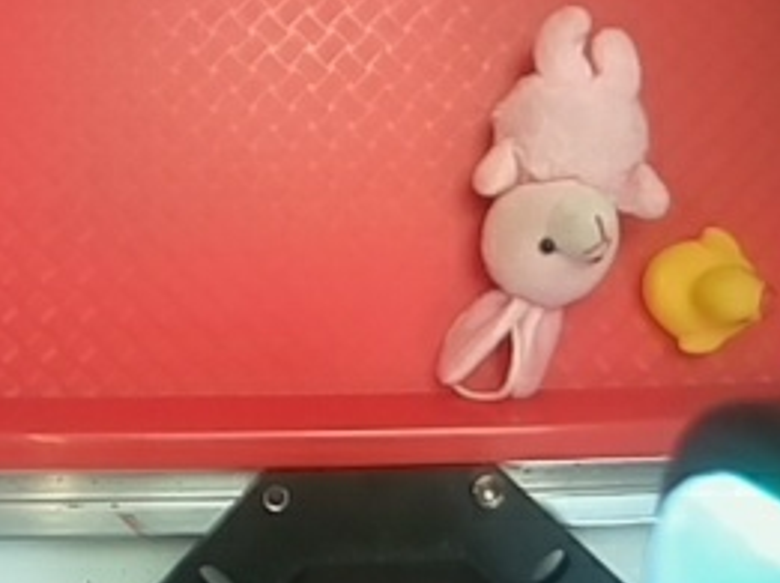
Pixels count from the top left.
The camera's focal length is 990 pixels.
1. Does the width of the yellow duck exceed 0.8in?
Yes.
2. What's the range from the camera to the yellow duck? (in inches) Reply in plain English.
11.6in or so.
